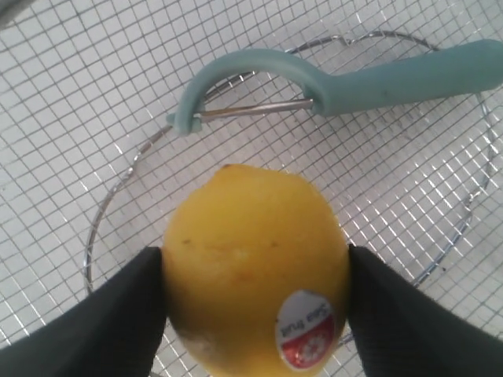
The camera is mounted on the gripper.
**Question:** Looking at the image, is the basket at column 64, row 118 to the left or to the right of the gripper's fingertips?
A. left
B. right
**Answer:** A

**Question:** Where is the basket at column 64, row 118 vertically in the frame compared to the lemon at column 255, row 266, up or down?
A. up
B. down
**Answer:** A

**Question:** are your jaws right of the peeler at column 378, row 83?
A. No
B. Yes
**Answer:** A

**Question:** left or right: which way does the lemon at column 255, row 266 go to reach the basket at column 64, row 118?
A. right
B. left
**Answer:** B

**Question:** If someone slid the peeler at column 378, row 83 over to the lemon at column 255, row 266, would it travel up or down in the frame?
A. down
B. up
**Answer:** A

